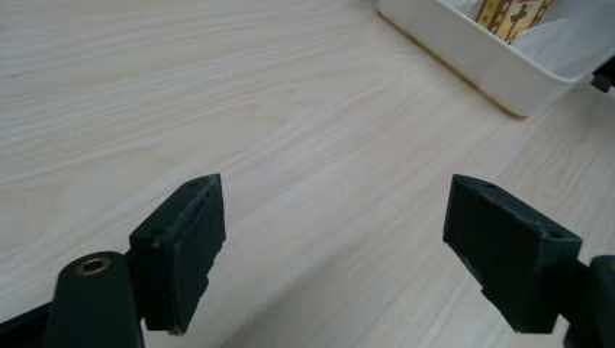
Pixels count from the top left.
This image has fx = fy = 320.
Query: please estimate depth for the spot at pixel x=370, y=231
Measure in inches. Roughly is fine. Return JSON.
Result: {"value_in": 7}
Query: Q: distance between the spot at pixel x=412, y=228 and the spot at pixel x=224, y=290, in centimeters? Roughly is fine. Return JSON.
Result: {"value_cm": 12}
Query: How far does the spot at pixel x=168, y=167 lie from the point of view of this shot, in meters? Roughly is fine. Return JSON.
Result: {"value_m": 0.18}
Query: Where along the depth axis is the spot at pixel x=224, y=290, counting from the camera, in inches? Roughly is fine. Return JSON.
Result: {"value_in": 6}
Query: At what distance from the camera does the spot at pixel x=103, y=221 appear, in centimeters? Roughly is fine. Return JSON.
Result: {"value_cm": 15}
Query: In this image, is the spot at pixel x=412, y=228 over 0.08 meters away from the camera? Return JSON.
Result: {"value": true}
